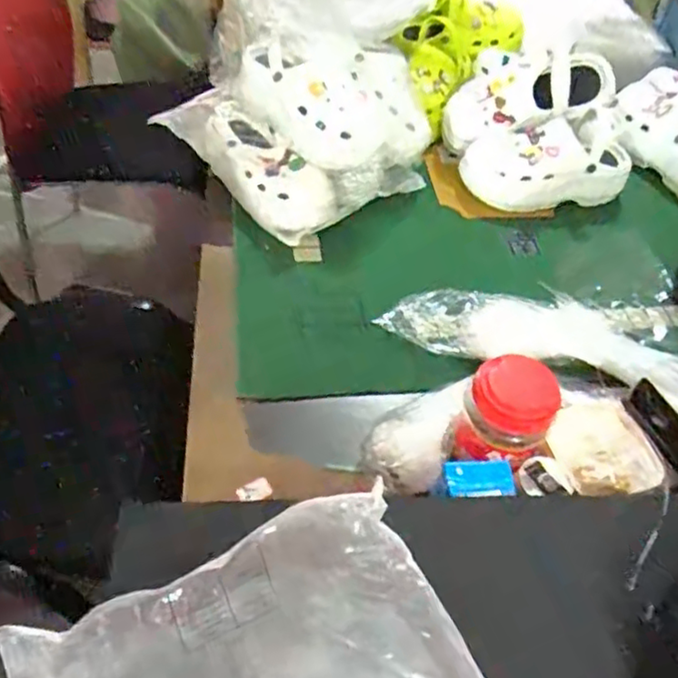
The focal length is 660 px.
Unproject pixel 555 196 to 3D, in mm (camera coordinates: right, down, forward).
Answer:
(342, -224, 1040)

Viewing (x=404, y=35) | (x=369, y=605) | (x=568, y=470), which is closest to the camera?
(x=369, y=605)

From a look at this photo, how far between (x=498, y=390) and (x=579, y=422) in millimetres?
136

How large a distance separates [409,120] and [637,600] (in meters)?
0.73

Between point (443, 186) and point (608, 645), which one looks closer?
point (608, 645)

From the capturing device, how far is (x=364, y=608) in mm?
509

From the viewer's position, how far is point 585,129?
1025 mm

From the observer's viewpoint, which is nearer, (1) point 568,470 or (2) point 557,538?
(2) point 557,538

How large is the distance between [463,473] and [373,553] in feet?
0.48

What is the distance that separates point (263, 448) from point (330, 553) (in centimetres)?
25.2

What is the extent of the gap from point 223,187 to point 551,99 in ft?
1.68

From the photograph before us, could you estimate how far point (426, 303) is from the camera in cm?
88.9

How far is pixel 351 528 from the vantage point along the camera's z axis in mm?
538

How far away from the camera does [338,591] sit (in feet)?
1.68

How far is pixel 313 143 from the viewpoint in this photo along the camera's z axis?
3.021ft

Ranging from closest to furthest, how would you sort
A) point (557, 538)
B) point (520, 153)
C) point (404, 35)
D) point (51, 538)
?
point (557, 538), point (51, 538), point (520, 153), point (404, 35)

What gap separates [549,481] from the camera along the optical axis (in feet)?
2.15

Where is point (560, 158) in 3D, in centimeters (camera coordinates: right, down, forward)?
(34.1, -27.8, 101.6)

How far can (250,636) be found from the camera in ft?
1.61

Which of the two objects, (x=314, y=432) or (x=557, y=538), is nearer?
(x=557, y=538)

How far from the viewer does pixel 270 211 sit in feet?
3.07

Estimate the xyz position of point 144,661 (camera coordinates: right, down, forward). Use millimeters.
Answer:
(-142, 236, 483)

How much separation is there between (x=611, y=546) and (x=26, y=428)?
0.76m
